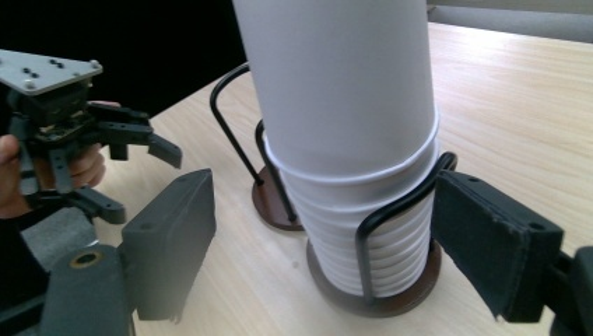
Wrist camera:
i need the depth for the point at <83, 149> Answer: 29.0 cm.
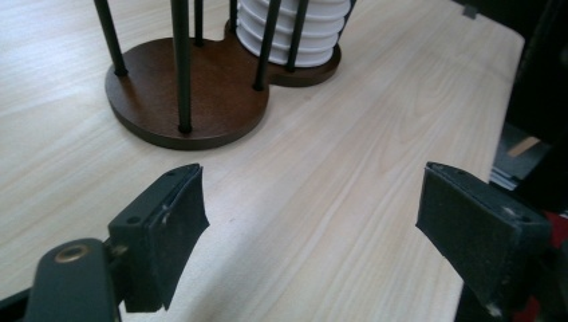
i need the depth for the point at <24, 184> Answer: 14.7 cm.
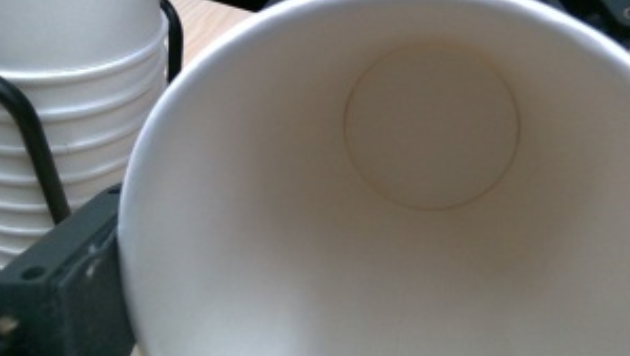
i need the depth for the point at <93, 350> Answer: 6.4 cm.
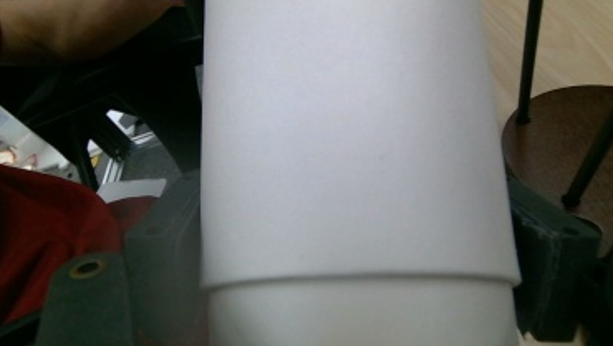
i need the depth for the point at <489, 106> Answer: 7.0 cm.
